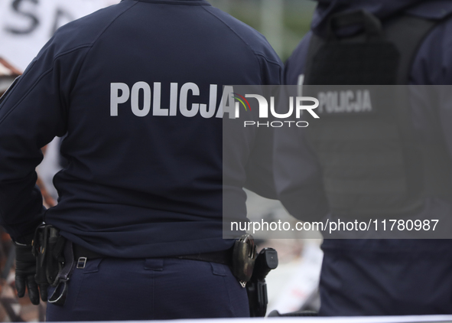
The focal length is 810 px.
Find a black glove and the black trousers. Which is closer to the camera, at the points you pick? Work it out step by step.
Black glove: pixel (27, 274), depth ≈ 170.1 cm
Black trousers: pixel (151, 292), depth ≈ 150.8 cm
Depths: 150.8 < 170.1
Closer: black trousers
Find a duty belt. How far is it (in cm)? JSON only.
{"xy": [206, 257], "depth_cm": 156.4}
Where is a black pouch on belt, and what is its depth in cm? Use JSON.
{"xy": [48, 254], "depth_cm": 158.1}
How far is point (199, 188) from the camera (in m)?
1.55
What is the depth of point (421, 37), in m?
1.26
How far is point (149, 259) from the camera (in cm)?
151.9
